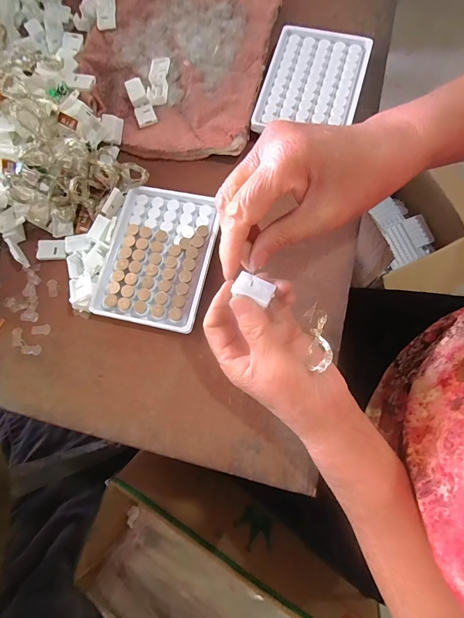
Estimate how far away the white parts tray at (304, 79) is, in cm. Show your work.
Edge pixels: (288, 25), (260, 133)
Physical span ≈ 11.5 cm
Span in the image = sqrt((288 - 260)^2 + (133 - 25)^2) = 112 px
Focal length ≈ 340 px
Distance from the camera = focal length * physical span / span in the image = 340 * 11.5 / 112 = 34.9 cm
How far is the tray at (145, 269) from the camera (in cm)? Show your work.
Edge pixels: (173, 191), (139, 324)
Physical span ≈ 12.6 cm
Span in the image = sqrt((173 - 139)^2 + (324 - 191)^2) = 137 px
Distance from the camera = focal length * physical span / span in the image = 340 * 12.6 / 137 = 31.3 cm
